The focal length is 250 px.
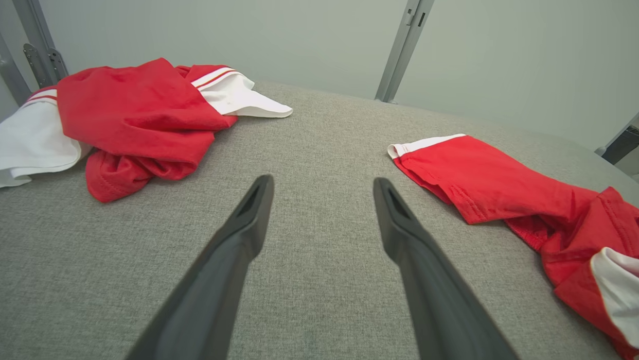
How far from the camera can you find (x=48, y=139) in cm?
20.7

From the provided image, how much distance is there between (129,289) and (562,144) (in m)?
0.74

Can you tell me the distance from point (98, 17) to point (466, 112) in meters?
1.10

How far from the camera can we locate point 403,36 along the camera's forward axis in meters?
0.66

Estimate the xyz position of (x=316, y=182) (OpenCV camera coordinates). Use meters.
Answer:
(-0.003, 0.002, 0.253)

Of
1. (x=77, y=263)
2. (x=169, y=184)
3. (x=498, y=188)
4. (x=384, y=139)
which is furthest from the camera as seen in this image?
(x=384, y=139)

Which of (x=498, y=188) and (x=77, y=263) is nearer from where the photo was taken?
(x=77, y=263)

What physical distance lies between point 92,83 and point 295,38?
1.748 ft

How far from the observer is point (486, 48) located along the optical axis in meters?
0.69

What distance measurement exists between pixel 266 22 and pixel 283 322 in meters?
0.69

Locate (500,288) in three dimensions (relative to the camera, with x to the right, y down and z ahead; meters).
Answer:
(0.156, 0.093, 0.215)

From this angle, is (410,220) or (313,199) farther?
(313,199)

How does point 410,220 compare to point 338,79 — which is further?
point 338,79

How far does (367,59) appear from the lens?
27.39 inches

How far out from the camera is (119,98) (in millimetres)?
230

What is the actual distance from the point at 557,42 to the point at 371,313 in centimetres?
95.0

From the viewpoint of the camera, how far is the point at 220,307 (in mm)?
64

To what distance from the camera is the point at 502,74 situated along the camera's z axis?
2.425 feet

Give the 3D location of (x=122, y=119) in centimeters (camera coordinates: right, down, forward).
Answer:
(-15.6, -4.8, 18.9)

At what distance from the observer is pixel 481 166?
287mm

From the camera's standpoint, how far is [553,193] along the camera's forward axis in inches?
9.64

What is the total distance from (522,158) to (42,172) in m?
0.60

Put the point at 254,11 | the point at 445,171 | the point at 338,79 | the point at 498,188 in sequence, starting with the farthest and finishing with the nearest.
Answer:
the point at 338,79, the point at 254,11, the point at 445,171, the point at 498,188
